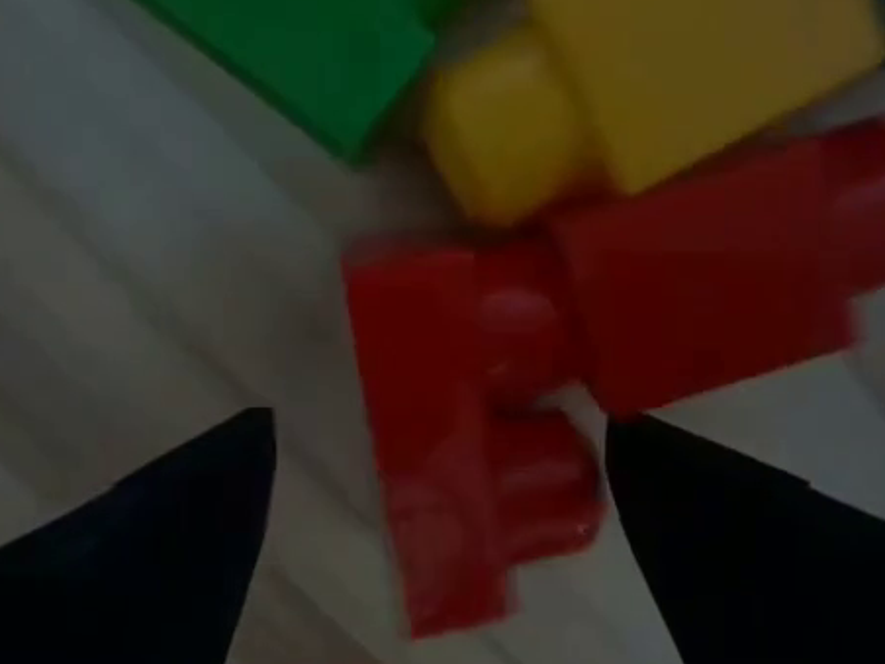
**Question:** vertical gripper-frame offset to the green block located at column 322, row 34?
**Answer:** 6.2 centimeters up.

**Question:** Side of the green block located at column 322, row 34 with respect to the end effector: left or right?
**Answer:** Left.

